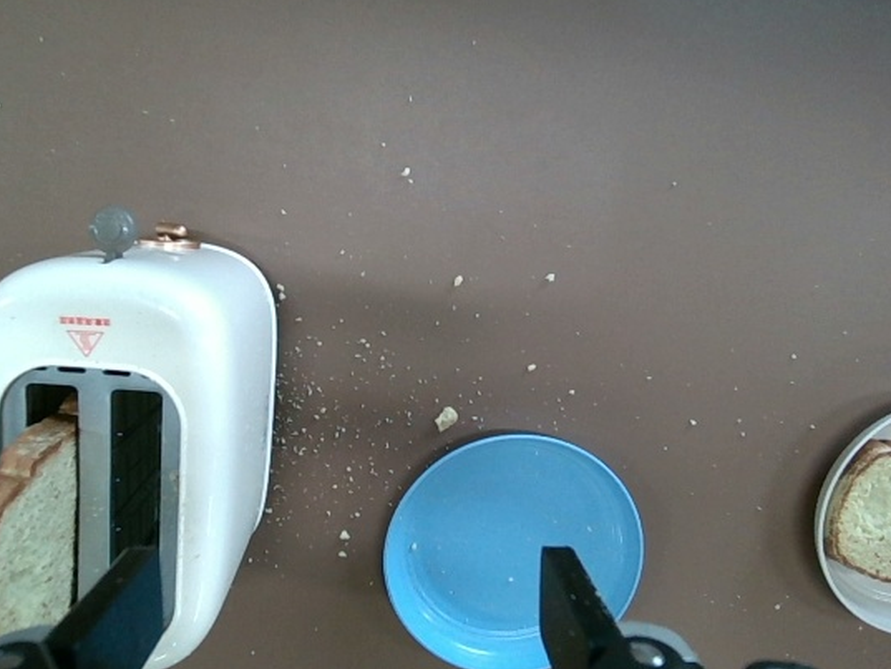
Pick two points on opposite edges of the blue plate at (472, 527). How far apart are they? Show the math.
Real size ≈ 19.8 cm
Edge pixels: (405, 627), (616, 476)
Apparent size = √((616 − 405)² + (627 − 476)²) = 259 px
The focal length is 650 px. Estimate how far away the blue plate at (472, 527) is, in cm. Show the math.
Distance from the camera = focal length × real size ÷ apparent size = 650 × 19.8 ÷ 259 = 49.7 cm
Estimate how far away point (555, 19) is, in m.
0.446
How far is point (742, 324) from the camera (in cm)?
48.7
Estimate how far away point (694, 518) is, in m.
0.512
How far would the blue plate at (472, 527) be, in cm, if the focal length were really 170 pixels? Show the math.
Distance from the camera = focal length × real size ÷ apparent size = 170 × 19.8 ÷ 259 = 13.0 cm
